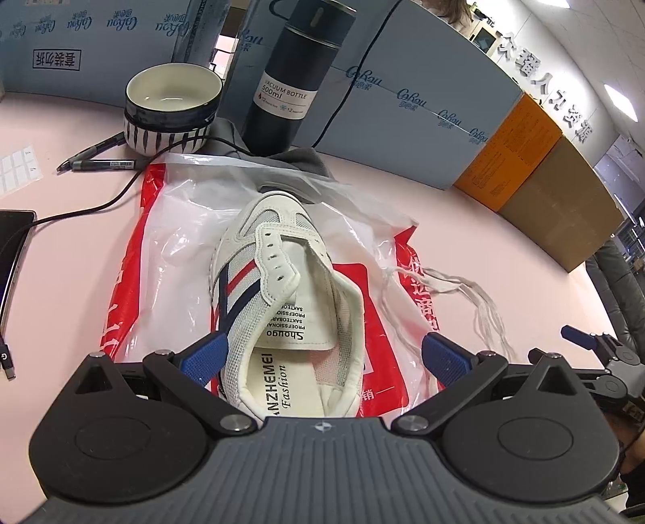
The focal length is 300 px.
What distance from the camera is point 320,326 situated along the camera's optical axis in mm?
204

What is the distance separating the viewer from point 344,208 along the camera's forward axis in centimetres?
33.7

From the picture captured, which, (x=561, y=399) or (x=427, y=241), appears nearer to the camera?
(x=561, y=399)

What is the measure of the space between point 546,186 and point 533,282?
265 millimetres

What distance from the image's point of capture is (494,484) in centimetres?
3.7

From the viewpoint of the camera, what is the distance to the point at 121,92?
0.314 m

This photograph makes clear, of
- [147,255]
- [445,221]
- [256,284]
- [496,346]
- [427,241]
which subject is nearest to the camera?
[256,284]

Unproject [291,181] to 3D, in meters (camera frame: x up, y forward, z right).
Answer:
(0.086, 0.311, -0.033)

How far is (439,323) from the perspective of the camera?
0.327m

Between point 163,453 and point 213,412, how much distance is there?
1.9cm

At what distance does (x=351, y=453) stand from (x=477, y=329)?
0.362 meters

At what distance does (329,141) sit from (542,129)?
50.3cm

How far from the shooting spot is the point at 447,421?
0.061 meters

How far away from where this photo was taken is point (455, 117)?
1.438ft

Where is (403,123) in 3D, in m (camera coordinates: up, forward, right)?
(0.223, 0.435, 0.128)

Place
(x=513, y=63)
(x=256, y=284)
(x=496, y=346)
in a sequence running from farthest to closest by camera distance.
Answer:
1. (x=513, y=63)
2. (x=496, y=346)
3. (x=256, y=284)

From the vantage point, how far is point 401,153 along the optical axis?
0.488 meters

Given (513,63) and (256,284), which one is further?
(513,63)

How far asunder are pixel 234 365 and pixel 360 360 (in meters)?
0.083

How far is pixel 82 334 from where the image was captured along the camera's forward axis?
16.3 cm

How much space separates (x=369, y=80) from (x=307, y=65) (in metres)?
0.139

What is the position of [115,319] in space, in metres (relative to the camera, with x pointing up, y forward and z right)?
(-0.036, 0.157, -0.132)

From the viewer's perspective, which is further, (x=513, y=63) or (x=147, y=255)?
(x=513, y=63)
